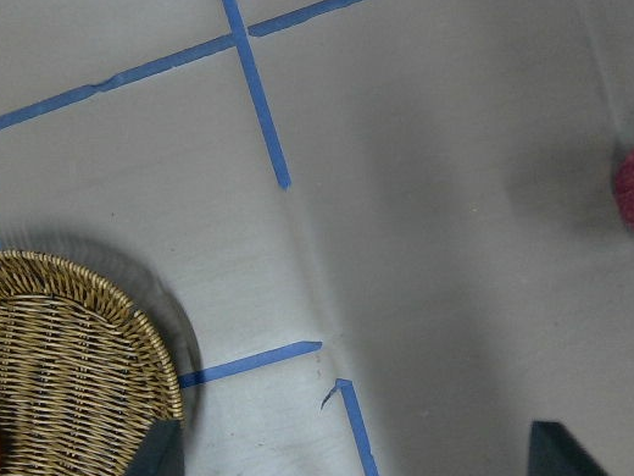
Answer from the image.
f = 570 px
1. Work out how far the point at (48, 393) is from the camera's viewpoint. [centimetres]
~43.5 centimetres
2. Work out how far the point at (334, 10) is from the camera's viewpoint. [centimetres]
~41.8 centimetres
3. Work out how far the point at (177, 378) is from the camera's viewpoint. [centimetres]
~43.6 centimetres
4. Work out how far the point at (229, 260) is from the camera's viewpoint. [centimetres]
~43.1 centimetres
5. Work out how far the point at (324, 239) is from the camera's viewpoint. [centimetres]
~42.5 centimetres
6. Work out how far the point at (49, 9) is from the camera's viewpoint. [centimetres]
~43.3 centimetres
